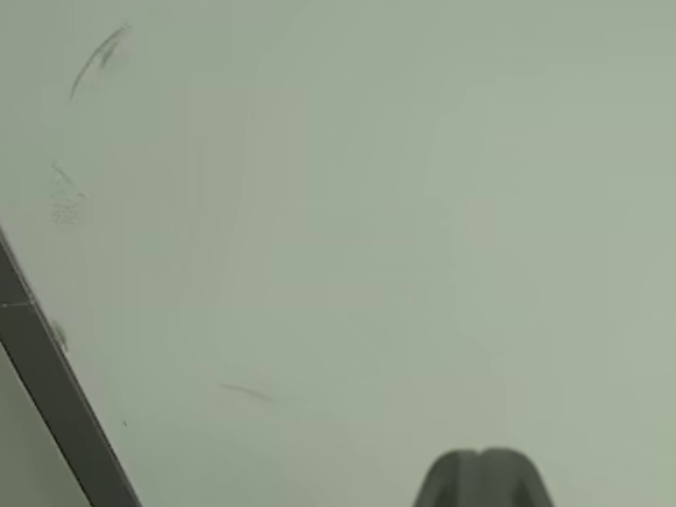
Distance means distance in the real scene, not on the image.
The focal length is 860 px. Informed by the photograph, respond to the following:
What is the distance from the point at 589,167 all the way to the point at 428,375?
0.549ft

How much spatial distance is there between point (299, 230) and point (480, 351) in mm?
130

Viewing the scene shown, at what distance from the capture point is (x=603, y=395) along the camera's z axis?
49.6cm

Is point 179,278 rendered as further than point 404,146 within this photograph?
Yes

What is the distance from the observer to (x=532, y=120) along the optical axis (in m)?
0.45

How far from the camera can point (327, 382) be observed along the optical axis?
21.91 inches

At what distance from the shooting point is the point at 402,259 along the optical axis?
50.6 cm

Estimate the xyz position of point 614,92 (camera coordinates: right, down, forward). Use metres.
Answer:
(0.142, -0.083, 0.431)

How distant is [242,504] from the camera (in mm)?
620

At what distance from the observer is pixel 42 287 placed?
600 mm

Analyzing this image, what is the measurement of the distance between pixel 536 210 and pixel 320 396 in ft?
0.63

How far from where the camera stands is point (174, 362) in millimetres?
589

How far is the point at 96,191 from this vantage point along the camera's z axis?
1.824 ft

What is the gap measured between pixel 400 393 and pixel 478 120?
183mm

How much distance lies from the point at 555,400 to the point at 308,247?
0.18m

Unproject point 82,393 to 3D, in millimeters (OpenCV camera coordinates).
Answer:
(-176, 100, 626)

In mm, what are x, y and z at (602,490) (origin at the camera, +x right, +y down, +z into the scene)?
(170, 153, 521)

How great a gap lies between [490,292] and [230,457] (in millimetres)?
232

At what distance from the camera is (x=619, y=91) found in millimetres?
431

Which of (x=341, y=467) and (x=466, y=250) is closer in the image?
(x=466, y=250)
